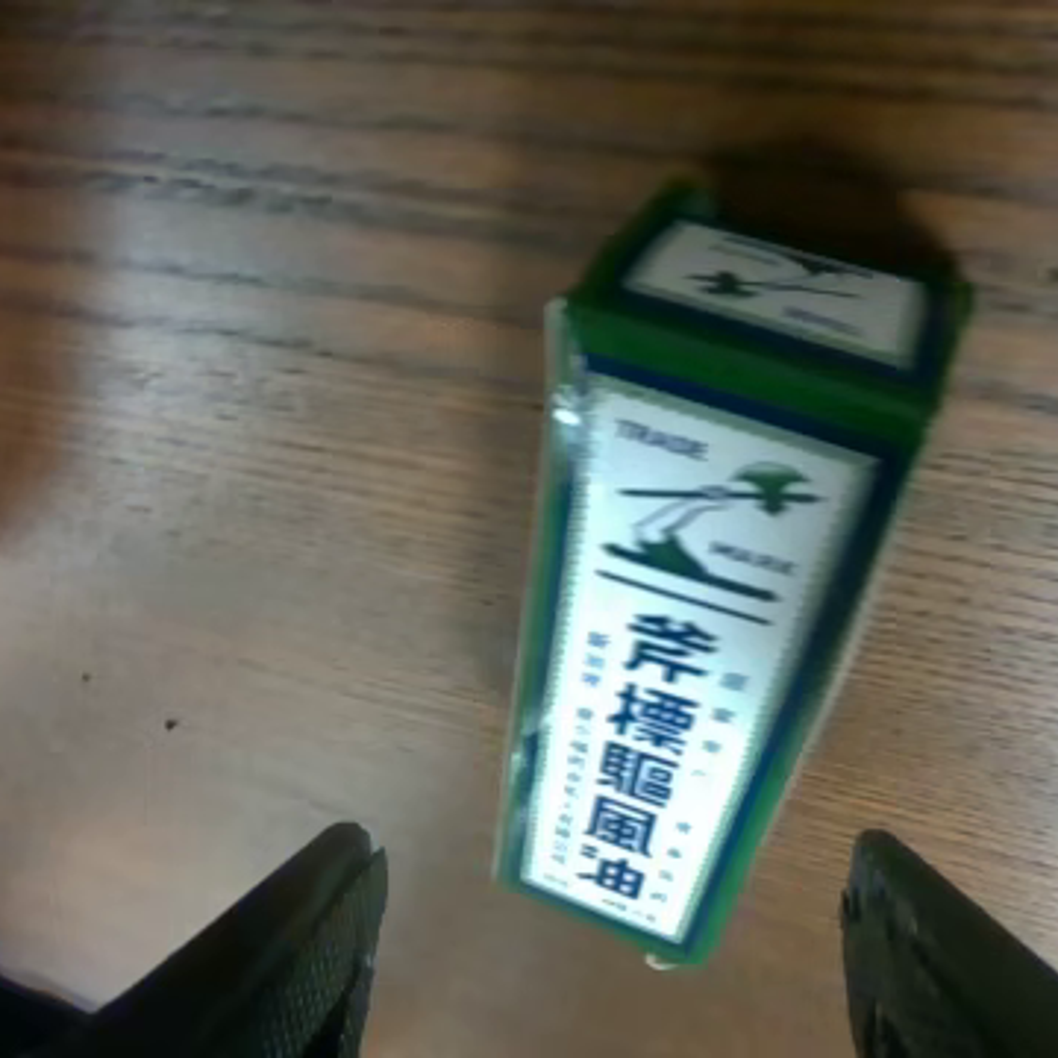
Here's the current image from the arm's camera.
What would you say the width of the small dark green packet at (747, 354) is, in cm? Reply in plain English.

The estimated width of the small dark green packet at (747, 354) is 3.0 centimeters.

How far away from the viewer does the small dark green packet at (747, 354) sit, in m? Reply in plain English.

The estimated depth of the small dark green packet at (747, 354) from the camera is 0.074 meters.

